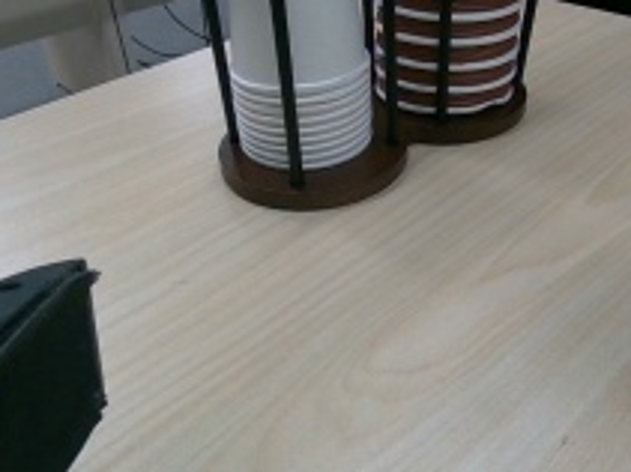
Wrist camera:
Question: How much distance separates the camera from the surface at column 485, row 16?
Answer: 0.342 m

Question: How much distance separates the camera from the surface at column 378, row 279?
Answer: 0.289 m

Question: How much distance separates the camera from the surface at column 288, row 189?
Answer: 0.332 m

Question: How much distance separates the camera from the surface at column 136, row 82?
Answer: 0.488 m

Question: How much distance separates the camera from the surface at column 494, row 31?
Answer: 0.353 m

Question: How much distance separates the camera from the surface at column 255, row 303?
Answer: 0.284 m

